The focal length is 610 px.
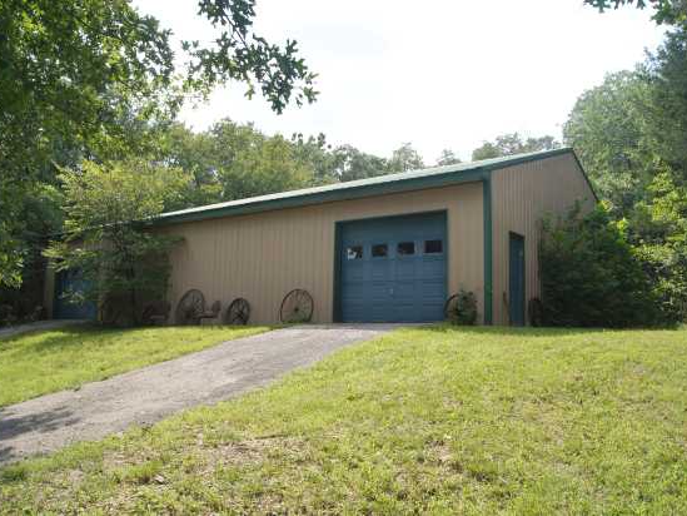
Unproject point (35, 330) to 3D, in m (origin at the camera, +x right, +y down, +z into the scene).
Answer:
(-8.30, 1.94, 16.44)

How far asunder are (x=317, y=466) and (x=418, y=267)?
25.0ft

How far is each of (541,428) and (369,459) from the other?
1.43 metres

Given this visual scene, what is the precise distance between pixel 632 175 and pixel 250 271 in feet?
64.6

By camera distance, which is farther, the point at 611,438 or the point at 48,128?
the point at 48,128

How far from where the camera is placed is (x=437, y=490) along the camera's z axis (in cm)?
395

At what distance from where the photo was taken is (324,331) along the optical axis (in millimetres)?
10067

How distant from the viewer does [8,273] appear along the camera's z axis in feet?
28.0

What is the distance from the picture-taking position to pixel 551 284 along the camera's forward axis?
12327mm

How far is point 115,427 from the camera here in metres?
5.67

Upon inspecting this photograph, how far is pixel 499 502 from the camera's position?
378 centimetres

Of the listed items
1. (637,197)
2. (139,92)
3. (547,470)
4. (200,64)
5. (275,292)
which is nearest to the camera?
(547,470)

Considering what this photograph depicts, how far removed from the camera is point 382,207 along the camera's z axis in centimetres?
1220

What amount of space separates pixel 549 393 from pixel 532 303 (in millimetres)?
7323

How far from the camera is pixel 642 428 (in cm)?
471

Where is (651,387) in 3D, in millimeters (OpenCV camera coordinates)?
(2827, 1189, 5535)

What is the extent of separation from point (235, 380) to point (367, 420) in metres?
2.55

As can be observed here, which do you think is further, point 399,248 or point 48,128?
point 399,248

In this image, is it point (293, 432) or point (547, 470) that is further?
point (293, 432)

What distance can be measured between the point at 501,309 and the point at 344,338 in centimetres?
342

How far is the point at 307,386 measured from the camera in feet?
20.8

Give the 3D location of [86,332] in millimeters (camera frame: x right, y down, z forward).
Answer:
(-6125, 1778, 14547)

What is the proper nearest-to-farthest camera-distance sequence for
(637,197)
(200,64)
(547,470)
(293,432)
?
(547,470) → (293,432) → (200,64) → (637,197)
